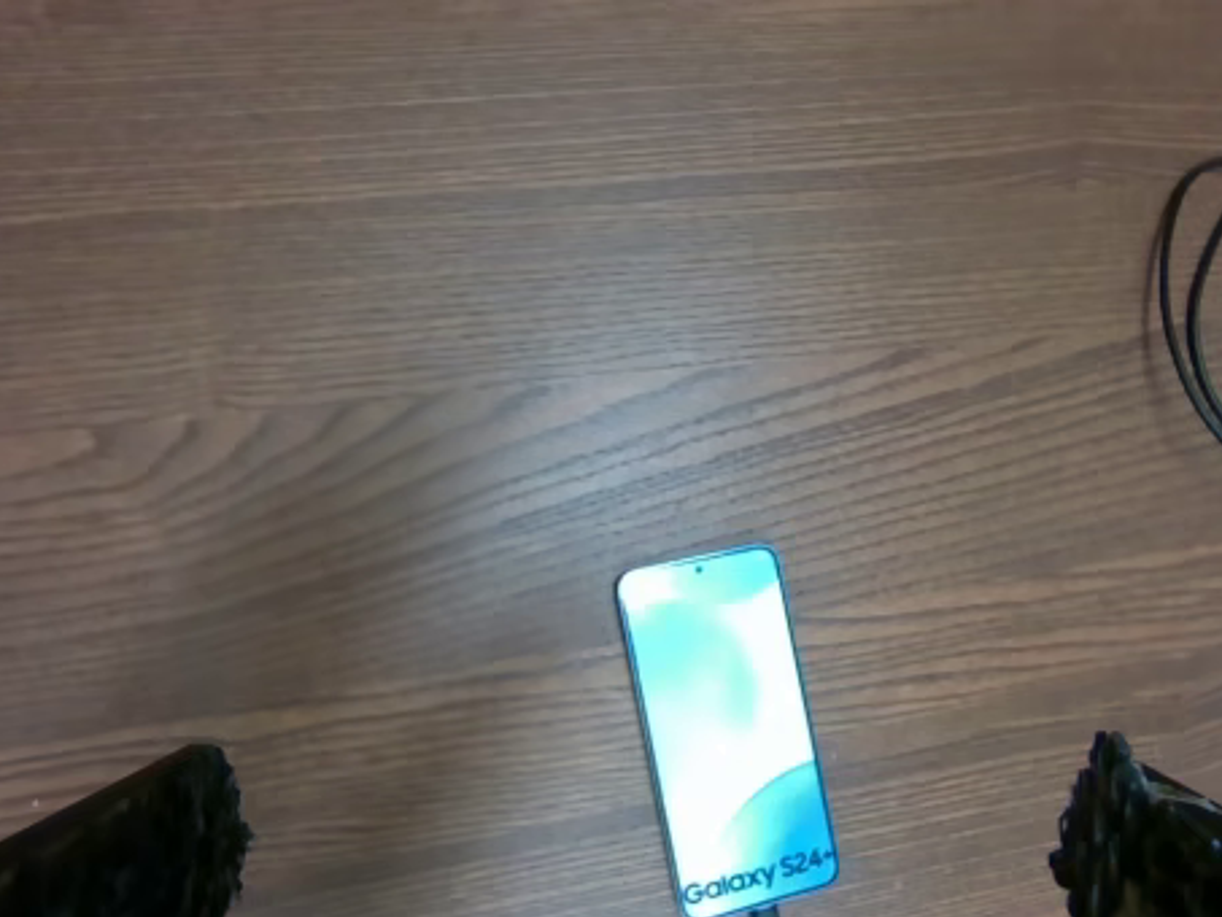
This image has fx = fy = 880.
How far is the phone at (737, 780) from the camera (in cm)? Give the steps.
Actual size ≈ 15.8 cm
Edges: (693, 557), (762, 906)
Size in the image = sqrt((762 - 693)^2 + (906 - 557)^2) = 356 px
Depth = focal length * actual size / size in the image = 880 * 15.8 / 356 = 39.1 cm
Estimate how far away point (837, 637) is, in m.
0.41
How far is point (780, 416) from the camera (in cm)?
41.7
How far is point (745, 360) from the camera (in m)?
0.42
